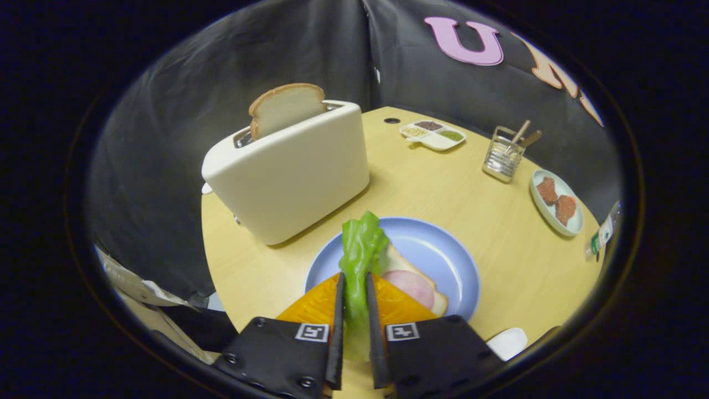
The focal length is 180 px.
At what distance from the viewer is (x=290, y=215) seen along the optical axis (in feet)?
0.772

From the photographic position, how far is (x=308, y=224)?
0.271 m

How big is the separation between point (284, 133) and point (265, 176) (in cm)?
5.6

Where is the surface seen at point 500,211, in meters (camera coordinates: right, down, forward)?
(0.257, 0.010, 0.260)

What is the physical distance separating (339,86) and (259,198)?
28.37 inches

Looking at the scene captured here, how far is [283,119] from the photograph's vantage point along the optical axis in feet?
0.548

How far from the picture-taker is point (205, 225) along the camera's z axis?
321mm

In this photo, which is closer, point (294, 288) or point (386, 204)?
point (294, 288)

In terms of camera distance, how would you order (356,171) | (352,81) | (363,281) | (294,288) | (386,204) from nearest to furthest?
(363,281) → (294,288) → (356,171) → (386,204) → (352,81)

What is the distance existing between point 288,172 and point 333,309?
0.545 ft

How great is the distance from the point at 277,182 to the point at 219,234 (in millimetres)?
254

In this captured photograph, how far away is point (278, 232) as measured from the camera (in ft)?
0.792

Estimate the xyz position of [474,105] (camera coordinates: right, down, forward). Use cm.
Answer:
(42.2, -42.8, 46.8)

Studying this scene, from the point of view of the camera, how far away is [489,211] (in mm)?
266

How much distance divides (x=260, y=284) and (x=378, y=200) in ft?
0.841

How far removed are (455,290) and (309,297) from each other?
0.175m

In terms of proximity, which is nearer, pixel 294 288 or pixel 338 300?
pixel 338 300

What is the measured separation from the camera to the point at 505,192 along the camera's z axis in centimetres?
28.5

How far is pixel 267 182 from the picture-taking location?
181mm

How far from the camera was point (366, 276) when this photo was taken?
0.134 meters

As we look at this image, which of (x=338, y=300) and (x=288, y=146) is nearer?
(x=338, y=300)

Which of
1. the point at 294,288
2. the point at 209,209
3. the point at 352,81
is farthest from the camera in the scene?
the point at 352,81

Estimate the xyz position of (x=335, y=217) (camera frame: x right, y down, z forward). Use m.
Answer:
(-0.040, 0.021, 0.299)
